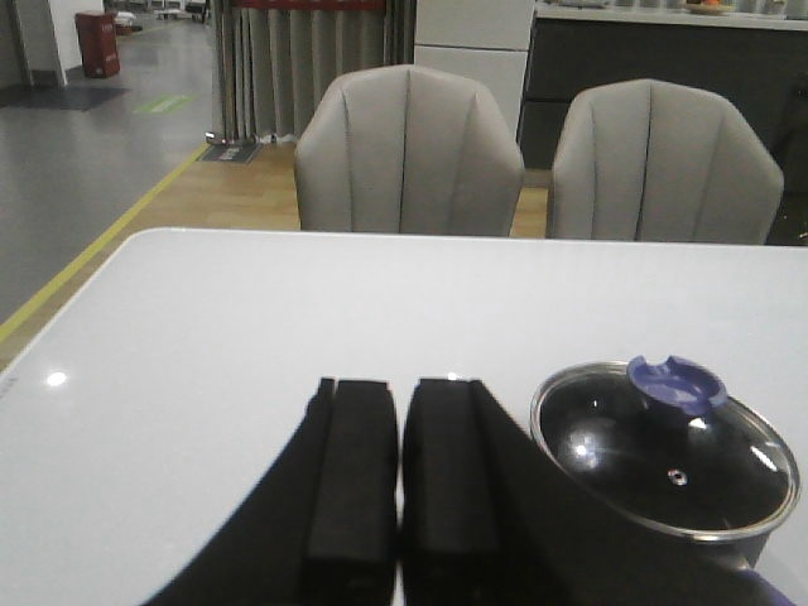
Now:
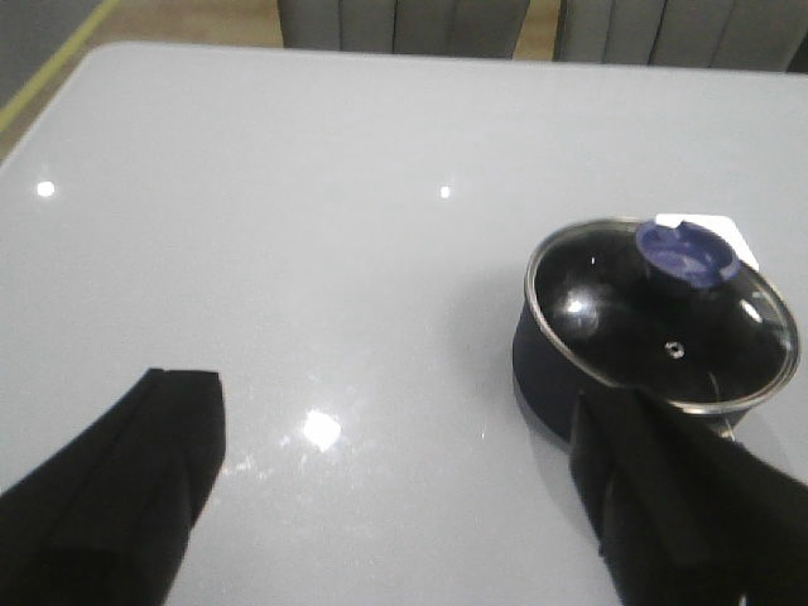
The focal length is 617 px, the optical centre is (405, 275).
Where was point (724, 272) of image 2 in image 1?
[713, 400]
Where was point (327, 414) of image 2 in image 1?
hidden
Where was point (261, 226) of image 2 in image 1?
[280, 380]
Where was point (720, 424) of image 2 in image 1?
[733, 556]
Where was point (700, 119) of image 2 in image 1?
[684, 281]
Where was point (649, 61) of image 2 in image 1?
[635, 237]
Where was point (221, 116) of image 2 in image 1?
[246, 286]
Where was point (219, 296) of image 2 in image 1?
[237, 445]
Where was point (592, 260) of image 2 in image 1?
[594, 403]
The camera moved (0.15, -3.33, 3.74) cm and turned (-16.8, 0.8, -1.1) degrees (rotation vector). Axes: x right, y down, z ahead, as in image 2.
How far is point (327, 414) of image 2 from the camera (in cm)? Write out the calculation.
Match in image 1: hidden, so can't triangulate
Estimated depth ~ 43.6 cm
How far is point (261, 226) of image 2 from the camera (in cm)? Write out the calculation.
Match in image 1: (280, 380)
Lens distortion: small
With the camera's turn undone = (280, 380) rotated by (16.8, -0.8, 1.1) degrees = (271, 195)
Disparity in y = 195 - 226 = -31 px
Pixels from centre = 195 - 275 = -80 px
Depth = (focal length * move down - pixels from centre * move ahead) / disparity = (617 * (-3.33) - (-80) * 3.74) / (-31) = (-2054.61 - (-299.2)) / (-31) = -1755.41 / (-31) = 56.6 cm
